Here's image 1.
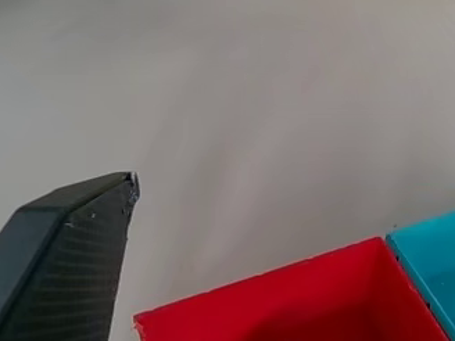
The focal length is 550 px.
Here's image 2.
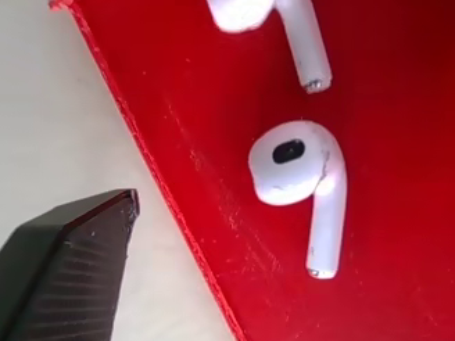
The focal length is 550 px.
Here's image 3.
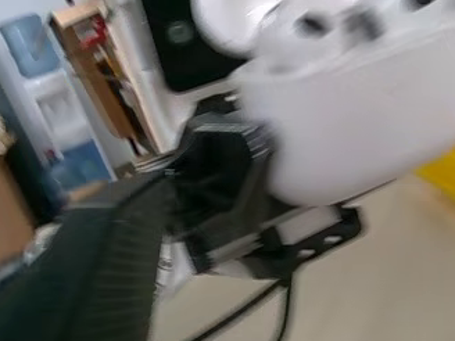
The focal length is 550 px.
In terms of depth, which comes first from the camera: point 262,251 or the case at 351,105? The case at 351,105.
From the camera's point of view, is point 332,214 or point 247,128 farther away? Point 332,214.
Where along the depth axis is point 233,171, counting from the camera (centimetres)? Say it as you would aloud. Twelve centimetres.
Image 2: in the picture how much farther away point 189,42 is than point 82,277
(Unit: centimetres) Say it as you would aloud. Four centimetres.
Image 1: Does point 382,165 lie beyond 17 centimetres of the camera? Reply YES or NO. YES.
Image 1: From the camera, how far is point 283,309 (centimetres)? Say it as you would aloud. Seventeen centimetres.
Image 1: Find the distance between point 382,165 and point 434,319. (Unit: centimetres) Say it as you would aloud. Nine centimetres.
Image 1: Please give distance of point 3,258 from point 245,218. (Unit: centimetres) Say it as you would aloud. Fourteen centimetres.
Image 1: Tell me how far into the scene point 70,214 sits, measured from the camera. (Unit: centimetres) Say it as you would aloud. Eight centimetres.
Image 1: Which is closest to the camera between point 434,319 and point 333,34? Point 434,319.
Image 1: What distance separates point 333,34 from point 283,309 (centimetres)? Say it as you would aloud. Eighteen centimetres.
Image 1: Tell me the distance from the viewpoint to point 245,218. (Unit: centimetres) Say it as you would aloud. Twenty-one centimetres.
